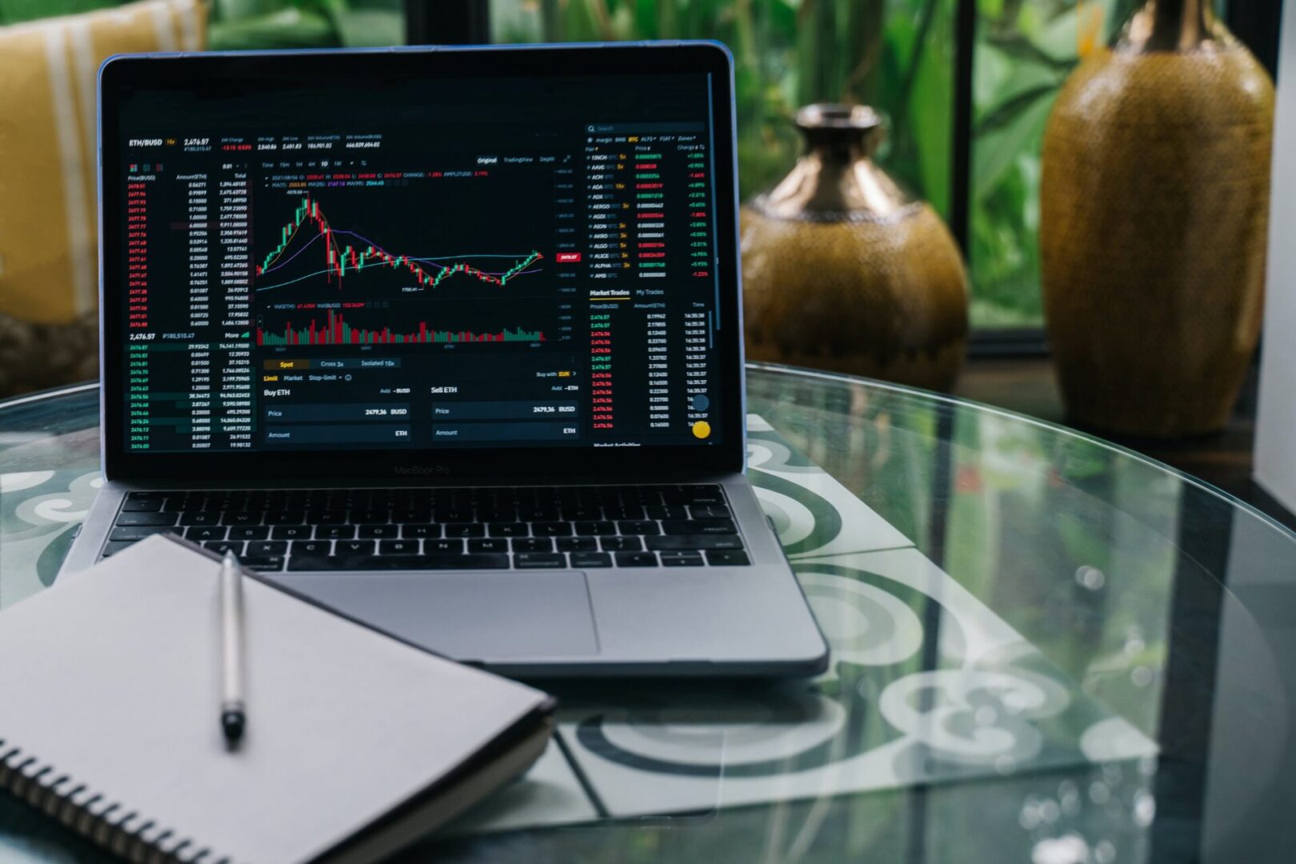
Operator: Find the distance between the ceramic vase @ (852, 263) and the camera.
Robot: 174.3 cm
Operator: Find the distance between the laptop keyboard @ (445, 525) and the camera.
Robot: 93.7 cm
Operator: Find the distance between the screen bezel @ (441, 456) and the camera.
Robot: 99.3 cm
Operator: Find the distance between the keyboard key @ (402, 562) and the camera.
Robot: 89.9 cm
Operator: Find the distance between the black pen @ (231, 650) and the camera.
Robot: 77.1 cm
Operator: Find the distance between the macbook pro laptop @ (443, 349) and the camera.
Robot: 99.9 cm
